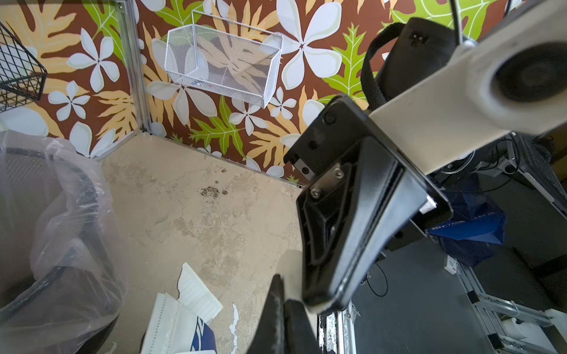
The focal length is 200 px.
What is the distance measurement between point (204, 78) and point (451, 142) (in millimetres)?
696

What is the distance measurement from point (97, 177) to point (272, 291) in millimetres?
292

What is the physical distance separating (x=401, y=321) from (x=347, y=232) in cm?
61.5

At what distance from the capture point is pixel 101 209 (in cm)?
23.5

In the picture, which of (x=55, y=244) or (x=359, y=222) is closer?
(x=359, y=222)

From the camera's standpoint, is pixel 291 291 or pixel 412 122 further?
pixel 412 122

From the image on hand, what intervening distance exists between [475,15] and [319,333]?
0.757m

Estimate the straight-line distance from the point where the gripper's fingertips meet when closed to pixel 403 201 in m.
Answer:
0.071

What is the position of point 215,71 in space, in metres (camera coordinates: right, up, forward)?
(-0.210, 0.305, 0.626)

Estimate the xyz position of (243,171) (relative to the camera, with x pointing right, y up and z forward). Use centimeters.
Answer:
(-14.3, 1.4, 74.4)

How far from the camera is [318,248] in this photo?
0.094 meters

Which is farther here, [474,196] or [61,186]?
[474,196]

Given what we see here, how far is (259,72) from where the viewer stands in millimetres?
601

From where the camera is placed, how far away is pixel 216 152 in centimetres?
82.8

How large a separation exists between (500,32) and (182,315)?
30.3 centimetres

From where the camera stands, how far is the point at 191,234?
52.2 cm

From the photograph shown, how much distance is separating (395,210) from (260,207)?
0.573 meters

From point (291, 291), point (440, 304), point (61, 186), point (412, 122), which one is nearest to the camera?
point (291, 291)

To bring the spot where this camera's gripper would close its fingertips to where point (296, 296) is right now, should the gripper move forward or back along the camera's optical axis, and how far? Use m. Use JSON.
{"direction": "back", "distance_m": 0.017}

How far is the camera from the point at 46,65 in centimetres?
43.6

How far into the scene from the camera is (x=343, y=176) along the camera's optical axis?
0.114 meters

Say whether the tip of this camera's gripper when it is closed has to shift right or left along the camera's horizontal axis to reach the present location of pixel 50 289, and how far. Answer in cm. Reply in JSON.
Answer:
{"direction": "left", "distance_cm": 21.0}

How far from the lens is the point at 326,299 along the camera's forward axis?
68 mm

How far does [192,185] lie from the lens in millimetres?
629

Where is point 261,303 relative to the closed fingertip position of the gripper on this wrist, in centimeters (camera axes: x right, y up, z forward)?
(-4.7, -22.6, 36.1)

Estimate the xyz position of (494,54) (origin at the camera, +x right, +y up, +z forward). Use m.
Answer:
(0.077, 0.041, 0.072)

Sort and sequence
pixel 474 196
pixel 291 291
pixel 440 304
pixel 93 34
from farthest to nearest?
pixel 474 196, pixel 440 304, pixel 93 34, pixel 291 291
